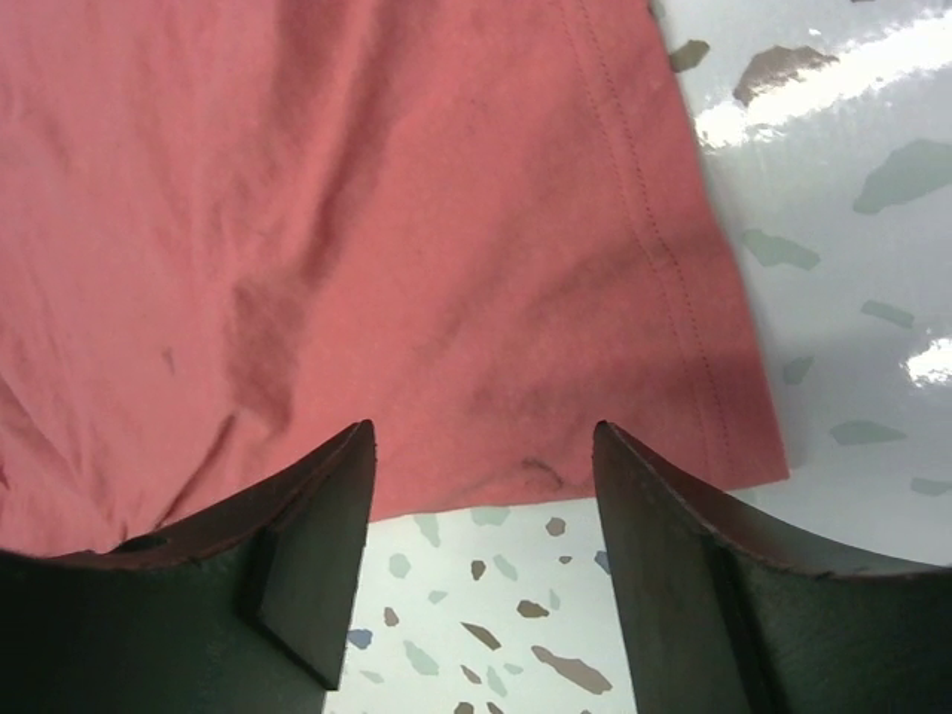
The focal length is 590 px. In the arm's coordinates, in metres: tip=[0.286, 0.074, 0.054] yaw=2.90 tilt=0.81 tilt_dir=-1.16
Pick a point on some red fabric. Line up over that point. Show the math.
Red fabric: pixel (295, 219)
Spot straight below the gripper: (559, 391)
Offset right in the picture ≈ -0.114 m
Offset up in the picture ≈ 0.052 m
Picture right, in the arm's axes = (cos(yaw), sin(yaw)) = (cos(2.90), sin(2.90)) = (-0.971, 0.239)
Picture up, in the arm's axes = (-sin(yaw), cos(yaw)) = (-0.239, -0.971)
Move = offset right × picture right + offset up × picture up = -0.114 × (-0.971, 0.239) + 0.052 × (-0.239, -0.971) = (0.098, -0.078) m
Goal = tip + move = (0.286, 0.074) + (0.098, -0.078) = (0.384, -0.004) m
Length of the move = √(0.098² + (-0.078)²) = 0.125 m
Lined up already (within 0.02 m)? 0.125 ≥ 0.02, so no
